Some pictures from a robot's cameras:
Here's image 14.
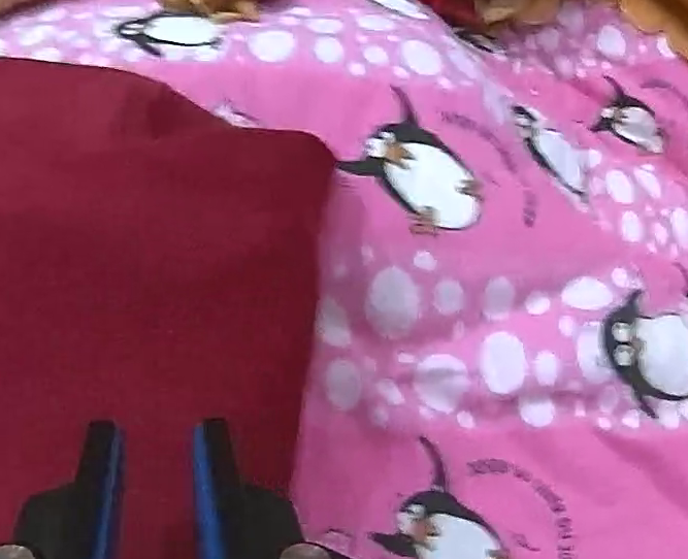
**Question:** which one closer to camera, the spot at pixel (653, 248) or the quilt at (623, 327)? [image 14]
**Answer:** the quilt at (623, 327)

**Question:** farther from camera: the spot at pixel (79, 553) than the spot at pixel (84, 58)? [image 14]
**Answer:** nope

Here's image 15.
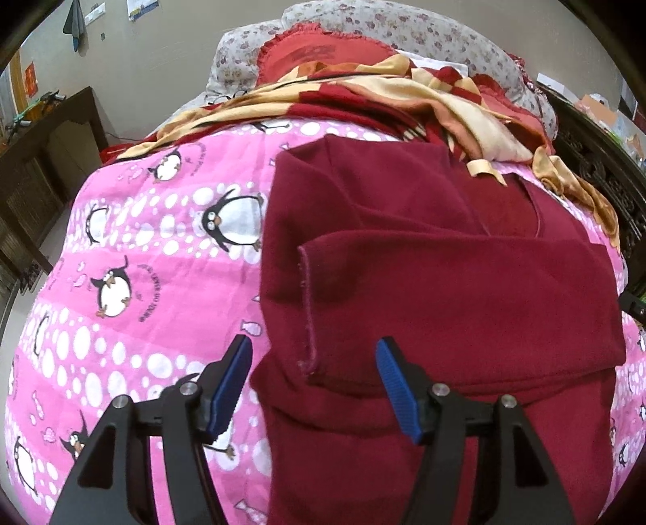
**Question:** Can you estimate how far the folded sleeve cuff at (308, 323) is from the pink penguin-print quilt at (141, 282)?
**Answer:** about 13.5 centimetres

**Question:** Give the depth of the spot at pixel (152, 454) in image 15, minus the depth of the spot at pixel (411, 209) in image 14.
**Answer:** -12.2 centimetres

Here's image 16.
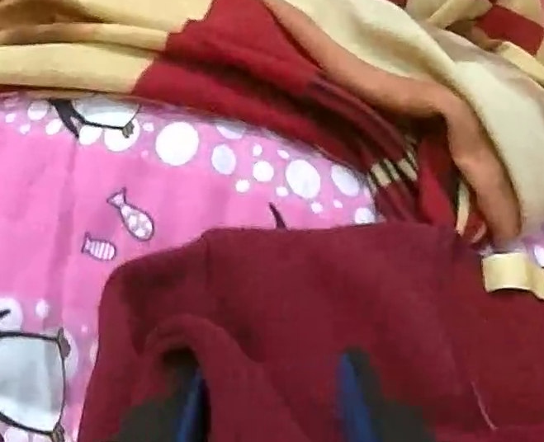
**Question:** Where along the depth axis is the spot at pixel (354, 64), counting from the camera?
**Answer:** about 27.1 centimetres

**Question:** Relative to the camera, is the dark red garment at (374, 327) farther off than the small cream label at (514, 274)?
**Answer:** nope

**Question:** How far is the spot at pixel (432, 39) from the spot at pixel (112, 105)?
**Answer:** about 17.5 centimetres

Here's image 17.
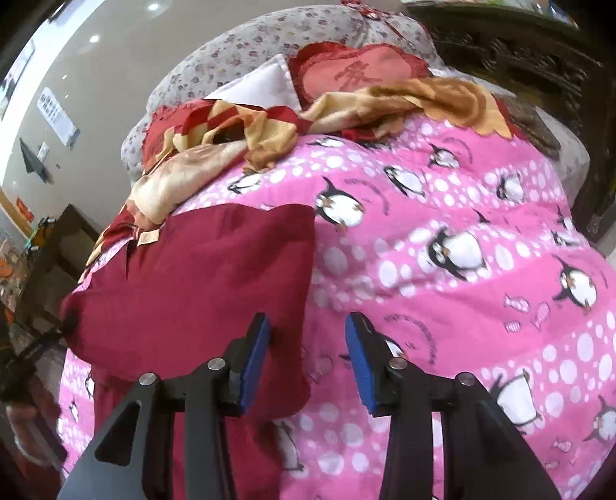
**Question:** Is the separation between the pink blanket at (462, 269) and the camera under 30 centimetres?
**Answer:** yep

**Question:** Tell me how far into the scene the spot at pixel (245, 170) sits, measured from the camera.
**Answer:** about 28.4 centimetres

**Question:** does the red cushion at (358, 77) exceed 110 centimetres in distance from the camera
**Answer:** nope

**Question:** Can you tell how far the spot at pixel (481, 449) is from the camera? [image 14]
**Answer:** about 21.2 centimetres

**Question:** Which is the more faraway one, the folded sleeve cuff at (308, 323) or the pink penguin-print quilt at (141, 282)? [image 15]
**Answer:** the pink penguin-print quilt

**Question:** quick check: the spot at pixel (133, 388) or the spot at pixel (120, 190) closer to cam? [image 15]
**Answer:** the spot at pixel (133, 388)

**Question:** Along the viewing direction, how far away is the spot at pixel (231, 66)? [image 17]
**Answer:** about 57.8 centimetres

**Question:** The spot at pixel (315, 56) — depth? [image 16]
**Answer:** about 27.4 centimetres

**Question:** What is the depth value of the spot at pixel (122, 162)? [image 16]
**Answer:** about 21.0 centimetres

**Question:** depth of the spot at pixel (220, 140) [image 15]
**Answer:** about 20.5 centimetres

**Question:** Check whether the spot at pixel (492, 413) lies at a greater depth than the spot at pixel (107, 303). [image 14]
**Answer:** yep

